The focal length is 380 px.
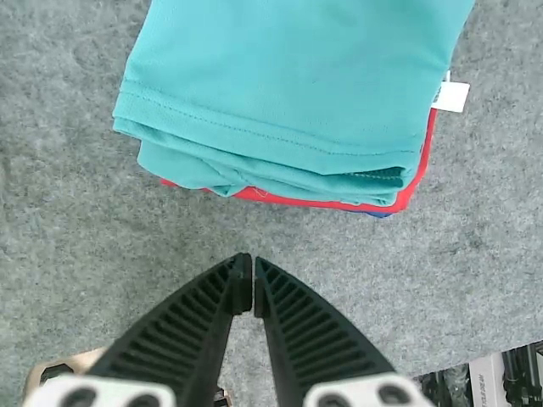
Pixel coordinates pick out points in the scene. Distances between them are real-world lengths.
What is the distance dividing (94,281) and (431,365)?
26.5 centimetres

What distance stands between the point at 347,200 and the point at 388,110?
0.045 metres

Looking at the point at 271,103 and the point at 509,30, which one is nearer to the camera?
the point at 271,103

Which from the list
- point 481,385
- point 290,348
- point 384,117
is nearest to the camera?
point 290,348

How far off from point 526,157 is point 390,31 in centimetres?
17.5

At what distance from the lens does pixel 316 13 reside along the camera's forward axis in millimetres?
171

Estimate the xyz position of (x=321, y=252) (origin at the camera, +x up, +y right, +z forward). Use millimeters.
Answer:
(-35, 30, 276)

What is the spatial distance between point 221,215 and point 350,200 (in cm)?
10.7

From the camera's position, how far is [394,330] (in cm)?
29.9

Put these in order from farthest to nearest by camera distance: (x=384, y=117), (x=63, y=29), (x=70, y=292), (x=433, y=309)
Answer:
(x=433, y=309) → (x=70, y=292) → (x=63, y=29) → (x=384, y=117)

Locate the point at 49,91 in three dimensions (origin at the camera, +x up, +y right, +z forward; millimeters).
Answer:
(67, -137, 228)

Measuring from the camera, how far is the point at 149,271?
0.856 feet

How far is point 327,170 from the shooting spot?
17.4 cm

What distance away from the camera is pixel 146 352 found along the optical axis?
0.285 feet

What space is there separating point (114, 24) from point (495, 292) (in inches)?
12.97

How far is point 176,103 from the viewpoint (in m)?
0.178

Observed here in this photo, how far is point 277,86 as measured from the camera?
176 mm

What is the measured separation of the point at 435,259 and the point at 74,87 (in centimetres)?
27.2

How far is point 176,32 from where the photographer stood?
0.575ft

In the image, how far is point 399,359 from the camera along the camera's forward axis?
30.6 cm

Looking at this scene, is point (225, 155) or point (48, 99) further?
point (48, 99)

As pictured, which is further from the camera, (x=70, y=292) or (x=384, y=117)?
(x=70, y=292)

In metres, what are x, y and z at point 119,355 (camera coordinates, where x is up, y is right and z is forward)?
(-0.033, -0.035, 0.085)
